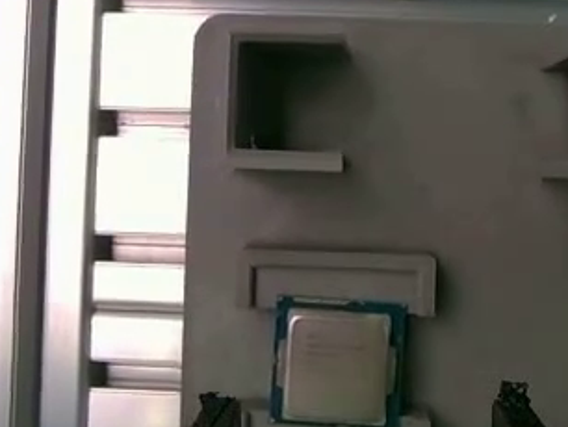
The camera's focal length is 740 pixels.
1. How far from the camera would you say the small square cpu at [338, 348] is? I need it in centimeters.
21.0 cm
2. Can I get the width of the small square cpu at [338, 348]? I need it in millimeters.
36 mm
